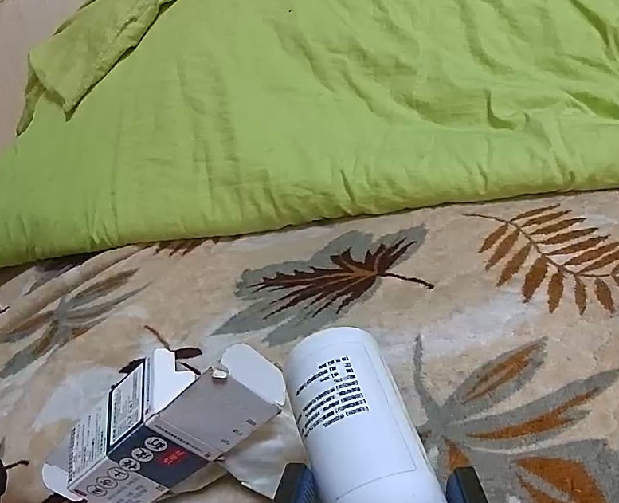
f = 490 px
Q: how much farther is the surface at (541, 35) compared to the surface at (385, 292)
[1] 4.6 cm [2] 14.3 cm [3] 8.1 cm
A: [2]
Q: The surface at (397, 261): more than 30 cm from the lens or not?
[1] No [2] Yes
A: [2]
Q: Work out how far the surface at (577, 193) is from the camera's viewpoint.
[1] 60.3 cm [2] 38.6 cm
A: [2]
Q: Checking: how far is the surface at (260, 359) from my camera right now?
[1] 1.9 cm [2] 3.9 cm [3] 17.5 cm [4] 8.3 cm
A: [3]
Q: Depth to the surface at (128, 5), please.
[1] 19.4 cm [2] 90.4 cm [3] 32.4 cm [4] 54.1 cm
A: [4]
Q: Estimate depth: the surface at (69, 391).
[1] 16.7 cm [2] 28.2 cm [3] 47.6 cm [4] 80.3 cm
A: [2]
